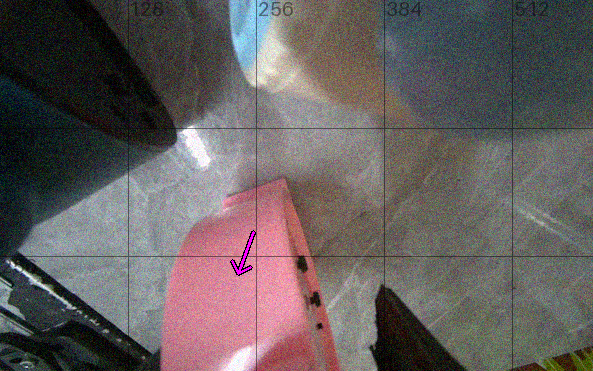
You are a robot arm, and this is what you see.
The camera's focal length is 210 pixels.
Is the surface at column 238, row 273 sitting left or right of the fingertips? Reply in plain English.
Relative to the end effector, the surface at column 238, row 273 falls on the left.
